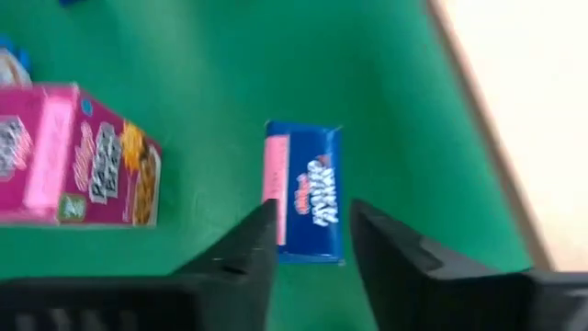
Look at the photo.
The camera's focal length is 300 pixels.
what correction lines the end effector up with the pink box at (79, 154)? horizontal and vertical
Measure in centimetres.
left 12.7, up 0.4
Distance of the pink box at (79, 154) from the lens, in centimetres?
16.2
